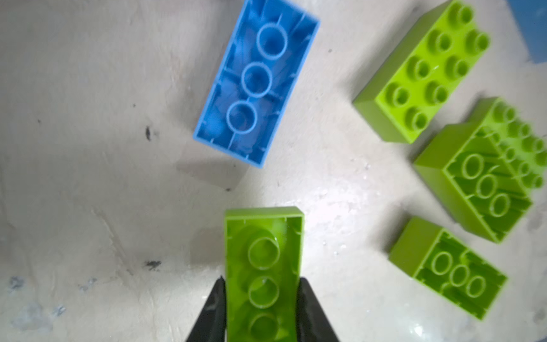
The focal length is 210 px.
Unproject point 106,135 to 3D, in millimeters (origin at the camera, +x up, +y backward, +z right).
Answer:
(16, -97, -80)

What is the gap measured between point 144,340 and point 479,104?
0.798 feet

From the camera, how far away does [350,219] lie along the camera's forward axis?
0.137 m

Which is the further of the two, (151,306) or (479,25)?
(479,25)

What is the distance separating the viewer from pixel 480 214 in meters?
0.138

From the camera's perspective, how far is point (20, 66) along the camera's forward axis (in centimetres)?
8.5

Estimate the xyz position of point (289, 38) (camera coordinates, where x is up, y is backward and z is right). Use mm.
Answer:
(59, -100, 7)

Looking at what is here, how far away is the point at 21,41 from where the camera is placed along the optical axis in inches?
3.30

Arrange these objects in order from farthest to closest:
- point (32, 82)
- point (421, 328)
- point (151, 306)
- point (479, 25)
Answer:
point (421, 328) → point (479, 25) → point (151, 306) → point (32, 82)

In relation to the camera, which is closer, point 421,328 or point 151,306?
point 151,306

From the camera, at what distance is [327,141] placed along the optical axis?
125 mm

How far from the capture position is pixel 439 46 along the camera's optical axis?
0.364 ft

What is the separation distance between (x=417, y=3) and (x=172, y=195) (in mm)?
169

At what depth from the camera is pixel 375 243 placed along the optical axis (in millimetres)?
144

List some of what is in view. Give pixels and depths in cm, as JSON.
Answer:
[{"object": "held green brick", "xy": [264, 242], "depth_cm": 8.8}]

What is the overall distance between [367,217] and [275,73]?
9.9 cm

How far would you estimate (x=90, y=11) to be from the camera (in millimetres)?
88

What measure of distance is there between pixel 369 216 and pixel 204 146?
108mm
